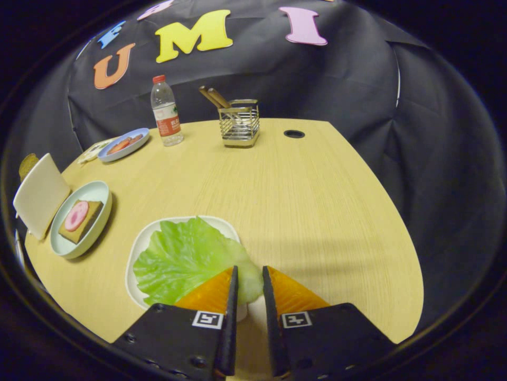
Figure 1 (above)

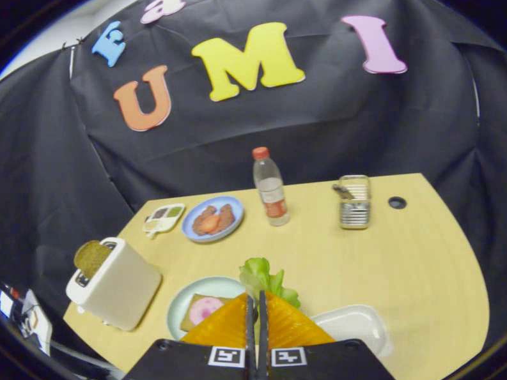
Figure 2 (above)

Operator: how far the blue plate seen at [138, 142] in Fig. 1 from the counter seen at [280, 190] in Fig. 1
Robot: 45.9 centimeters.
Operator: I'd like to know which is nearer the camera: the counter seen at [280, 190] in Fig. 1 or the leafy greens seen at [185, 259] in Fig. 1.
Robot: The leafy greens.
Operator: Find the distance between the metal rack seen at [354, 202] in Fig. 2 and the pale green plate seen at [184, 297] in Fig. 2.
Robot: 46.5 centimeters.
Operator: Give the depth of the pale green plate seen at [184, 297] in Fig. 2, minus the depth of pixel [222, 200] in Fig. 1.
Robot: 13.3 centimeters.
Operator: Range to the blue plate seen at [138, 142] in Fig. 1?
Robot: 41.6 centimeters.
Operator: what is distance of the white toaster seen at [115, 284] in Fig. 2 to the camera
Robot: 31.4 centimeters.
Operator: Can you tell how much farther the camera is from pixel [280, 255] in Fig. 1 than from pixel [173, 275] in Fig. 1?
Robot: 4.2 centimeters.
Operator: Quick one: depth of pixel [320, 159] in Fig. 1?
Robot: 32.3 centimeters.
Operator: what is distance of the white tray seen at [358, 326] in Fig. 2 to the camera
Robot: 22.3 centimeters.
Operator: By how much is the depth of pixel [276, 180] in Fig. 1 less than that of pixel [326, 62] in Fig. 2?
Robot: 25.7 centimeters.
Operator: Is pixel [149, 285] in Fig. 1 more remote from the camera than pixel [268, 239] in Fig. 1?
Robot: Nope.
